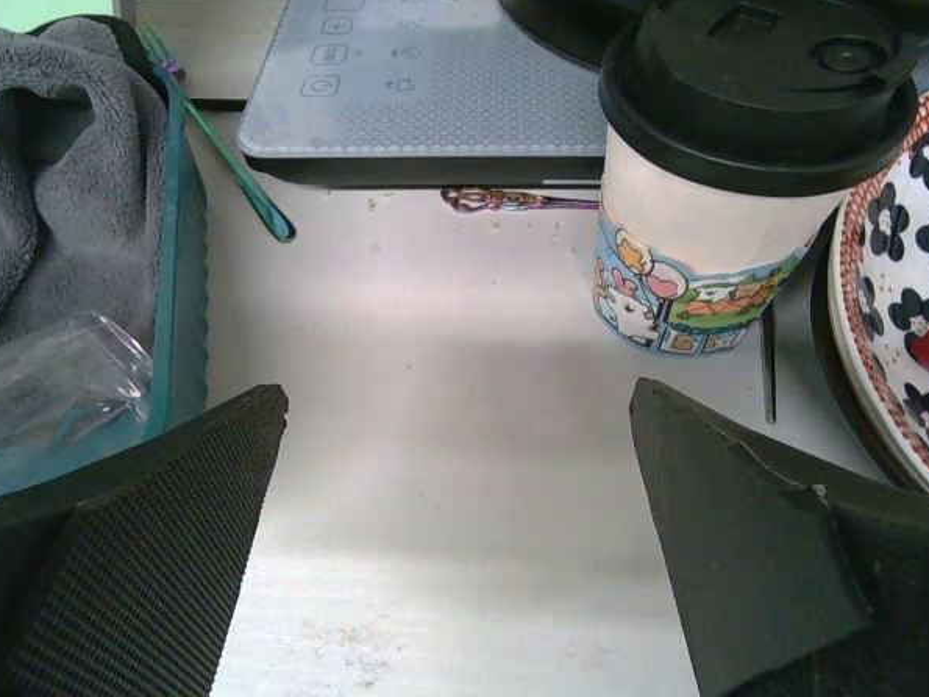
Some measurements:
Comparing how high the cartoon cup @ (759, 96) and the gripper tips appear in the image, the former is higher.
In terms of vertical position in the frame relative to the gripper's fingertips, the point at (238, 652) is further down.
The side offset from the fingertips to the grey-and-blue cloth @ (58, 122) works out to 6.1 inches to the left.
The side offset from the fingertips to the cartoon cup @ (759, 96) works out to 3.3 inches to the right.
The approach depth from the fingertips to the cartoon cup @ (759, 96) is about 2.5 inches.
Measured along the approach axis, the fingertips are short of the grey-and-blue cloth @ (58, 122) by 5.4 inches.
